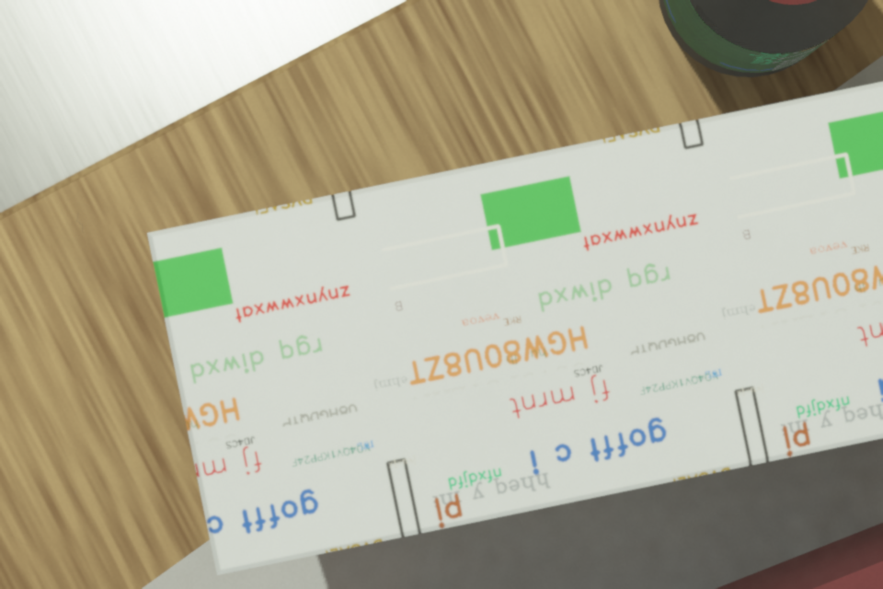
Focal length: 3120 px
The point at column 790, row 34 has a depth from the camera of 70.3 centimetres.
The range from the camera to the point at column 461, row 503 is 51.1 centimetres.
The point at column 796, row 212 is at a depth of 51.1 centimetres.
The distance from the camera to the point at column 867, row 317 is 51.1 centimetres.
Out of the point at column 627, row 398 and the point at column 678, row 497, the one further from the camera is the point at column 678, row 497.
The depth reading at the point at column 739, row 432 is 51.1 centimetres.
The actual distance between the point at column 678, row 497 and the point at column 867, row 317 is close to 27.9 centimetres.
